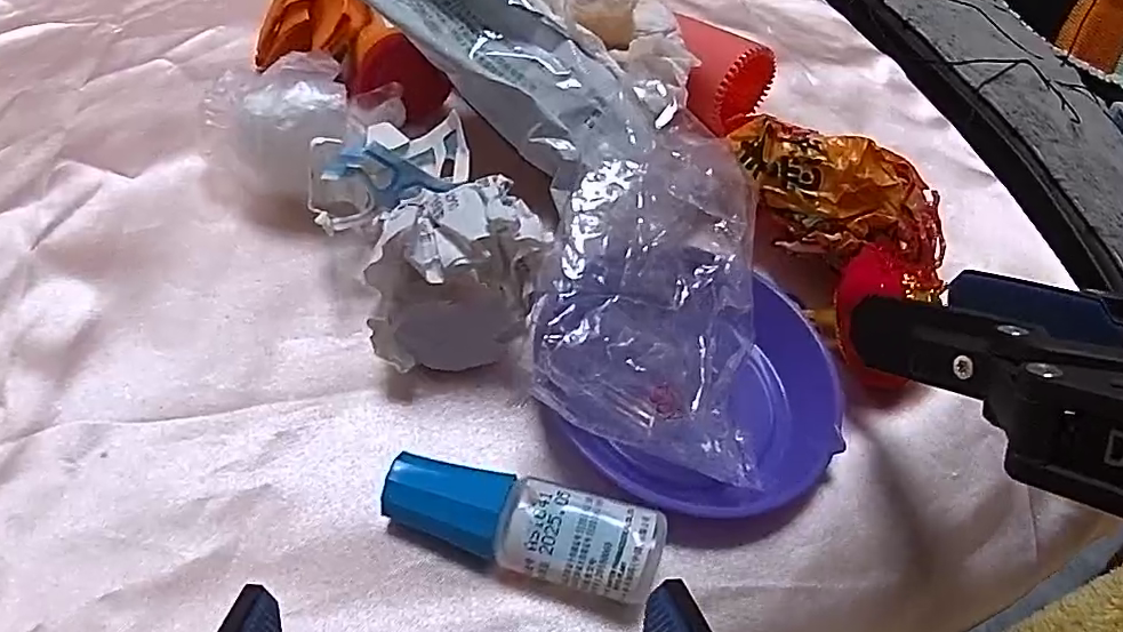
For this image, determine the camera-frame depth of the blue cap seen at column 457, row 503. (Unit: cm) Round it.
14
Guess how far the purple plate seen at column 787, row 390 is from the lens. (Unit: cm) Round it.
17
